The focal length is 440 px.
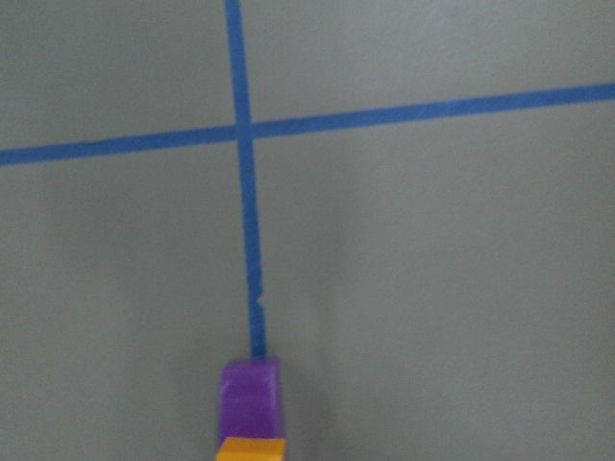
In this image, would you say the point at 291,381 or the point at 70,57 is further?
the point at 70,57

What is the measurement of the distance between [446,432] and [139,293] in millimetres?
202

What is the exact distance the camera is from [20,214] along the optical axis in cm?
28.2

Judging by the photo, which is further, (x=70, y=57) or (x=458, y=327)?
(x=70, y=57)

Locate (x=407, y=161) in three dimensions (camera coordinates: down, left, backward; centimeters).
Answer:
(-4.1, -6.0, -27.0)

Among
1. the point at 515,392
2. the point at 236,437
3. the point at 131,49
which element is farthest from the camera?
the point at 131,49

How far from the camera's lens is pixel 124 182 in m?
0.28

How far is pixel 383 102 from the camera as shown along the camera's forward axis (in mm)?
272

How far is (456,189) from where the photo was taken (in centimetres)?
26.8

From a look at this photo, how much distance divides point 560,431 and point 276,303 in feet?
0.60

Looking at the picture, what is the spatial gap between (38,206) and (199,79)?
13.0 centimetres

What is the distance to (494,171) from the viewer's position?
267mm

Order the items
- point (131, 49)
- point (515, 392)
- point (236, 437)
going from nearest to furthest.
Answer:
point (236, 437) < point (515, 392) < point (131, 49)

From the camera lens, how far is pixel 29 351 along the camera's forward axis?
277 mm

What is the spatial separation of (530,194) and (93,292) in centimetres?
27.3

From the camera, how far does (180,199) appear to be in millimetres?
277

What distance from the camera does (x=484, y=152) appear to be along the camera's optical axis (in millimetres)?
268

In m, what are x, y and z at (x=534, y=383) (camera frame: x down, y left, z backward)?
(0.090, -0.132, -0.259)

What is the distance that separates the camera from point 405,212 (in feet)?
0.88

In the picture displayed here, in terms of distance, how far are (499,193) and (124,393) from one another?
258 millimetres

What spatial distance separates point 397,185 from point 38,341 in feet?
0.80

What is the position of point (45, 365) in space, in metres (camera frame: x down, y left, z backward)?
(0.085, 0.163, -0.275)
